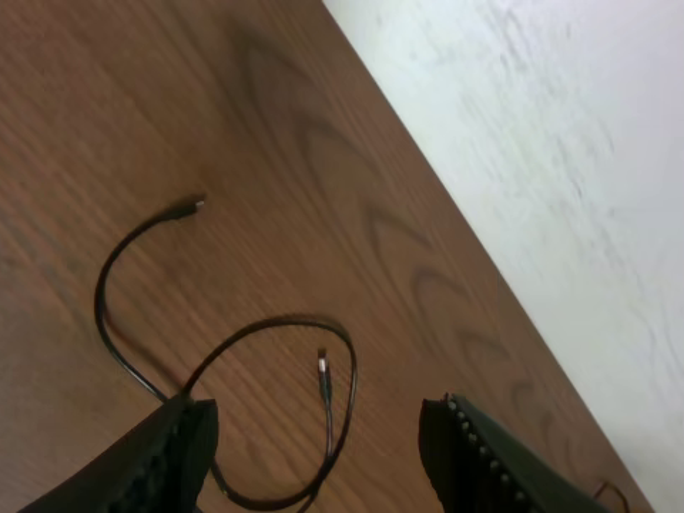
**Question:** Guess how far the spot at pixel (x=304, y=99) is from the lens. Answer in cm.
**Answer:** 42.0

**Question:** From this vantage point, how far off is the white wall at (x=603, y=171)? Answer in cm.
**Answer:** 41.3

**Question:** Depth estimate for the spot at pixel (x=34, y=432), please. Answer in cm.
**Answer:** 29.0

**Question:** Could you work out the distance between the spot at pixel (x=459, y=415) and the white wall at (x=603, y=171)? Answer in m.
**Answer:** 0.399

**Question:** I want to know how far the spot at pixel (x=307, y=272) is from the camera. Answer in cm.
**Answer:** 42.1

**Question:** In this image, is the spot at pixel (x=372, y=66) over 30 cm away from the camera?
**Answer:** yes

